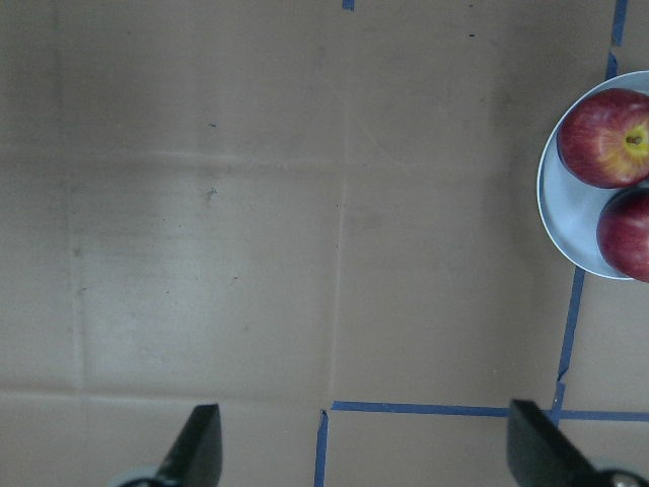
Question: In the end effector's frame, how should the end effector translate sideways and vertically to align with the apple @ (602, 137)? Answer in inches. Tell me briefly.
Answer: You'd move 7.7 in right and 4.7 in up.

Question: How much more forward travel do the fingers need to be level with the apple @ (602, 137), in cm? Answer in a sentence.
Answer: The forward offset of the apple @ (602, 137) from the gripper's fingertips along the tool axis is 21.1 cm.

